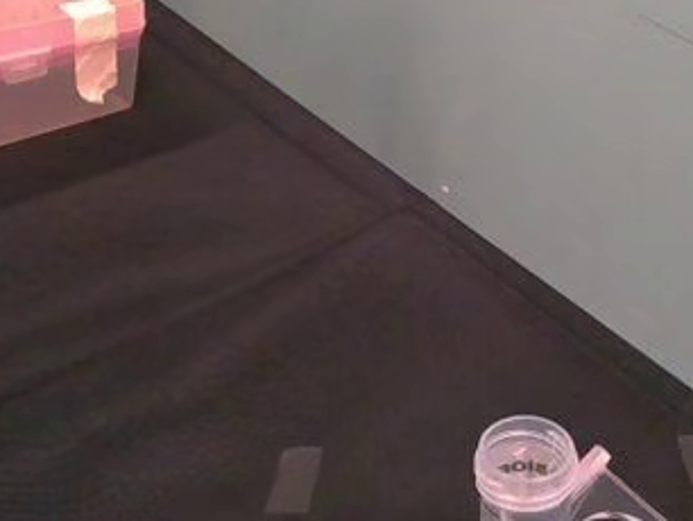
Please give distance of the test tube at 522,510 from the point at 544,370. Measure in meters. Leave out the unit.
0.199

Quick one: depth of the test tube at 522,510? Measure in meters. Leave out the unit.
0.155

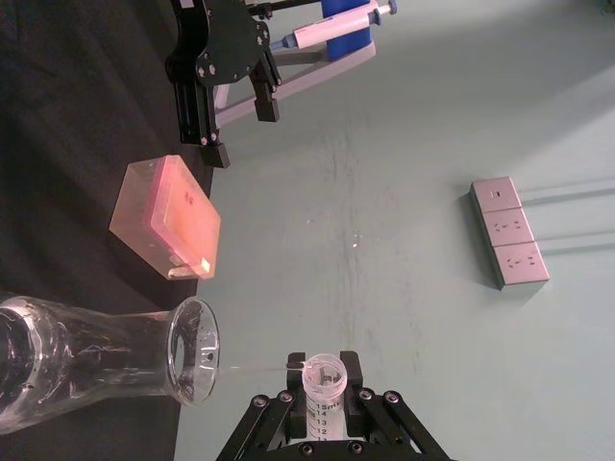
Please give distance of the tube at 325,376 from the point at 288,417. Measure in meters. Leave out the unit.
0.020

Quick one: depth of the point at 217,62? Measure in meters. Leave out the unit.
0.245

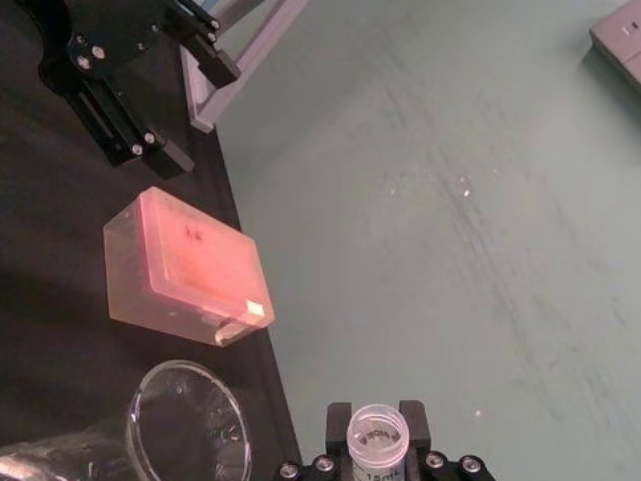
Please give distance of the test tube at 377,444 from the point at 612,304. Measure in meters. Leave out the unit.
0.641

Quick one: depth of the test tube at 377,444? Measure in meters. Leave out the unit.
0.143

